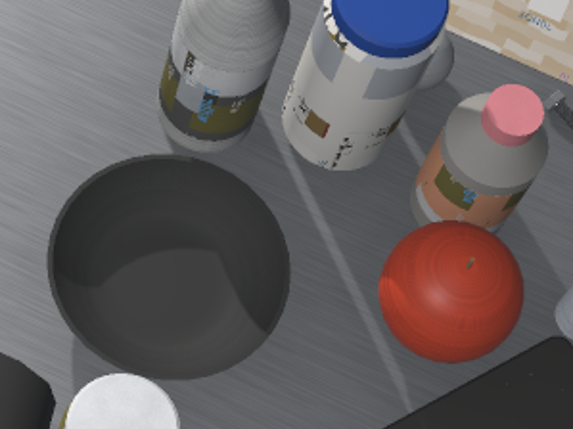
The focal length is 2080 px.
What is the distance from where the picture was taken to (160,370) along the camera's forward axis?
110.9 centimetres

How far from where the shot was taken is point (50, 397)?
0.74 meters

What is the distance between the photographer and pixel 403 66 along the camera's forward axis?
1084mm

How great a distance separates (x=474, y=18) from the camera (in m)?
2.01

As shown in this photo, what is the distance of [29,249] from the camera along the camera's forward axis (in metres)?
1.15

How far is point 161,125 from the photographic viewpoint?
1.19 meters

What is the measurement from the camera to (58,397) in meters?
1.11

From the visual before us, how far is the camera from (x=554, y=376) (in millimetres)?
1158

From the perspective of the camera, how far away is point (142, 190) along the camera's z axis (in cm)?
115.8
